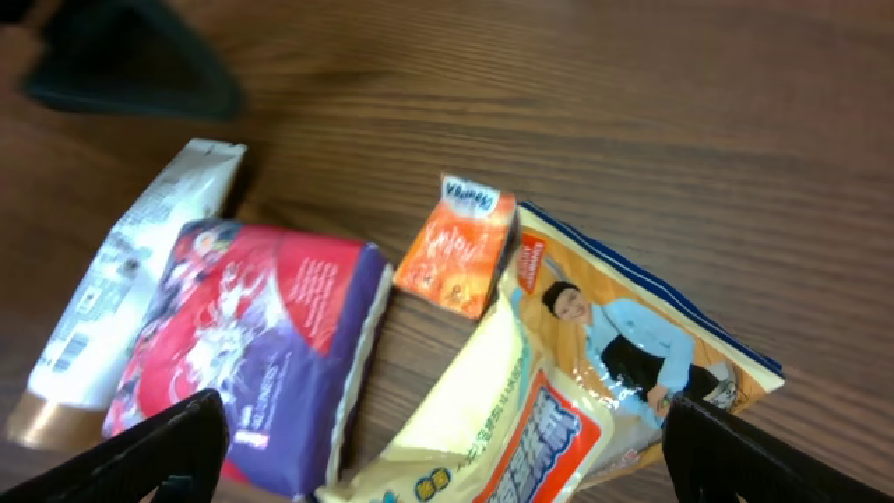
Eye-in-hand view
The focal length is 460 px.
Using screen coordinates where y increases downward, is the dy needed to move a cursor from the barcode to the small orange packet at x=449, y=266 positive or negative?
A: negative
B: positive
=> A
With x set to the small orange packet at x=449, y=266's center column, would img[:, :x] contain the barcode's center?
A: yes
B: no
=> A
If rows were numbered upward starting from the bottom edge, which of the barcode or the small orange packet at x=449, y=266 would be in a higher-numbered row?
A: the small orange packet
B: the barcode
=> A
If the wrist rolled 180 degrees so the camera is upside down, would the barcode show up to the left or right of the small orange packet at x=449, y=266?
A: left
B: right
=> B
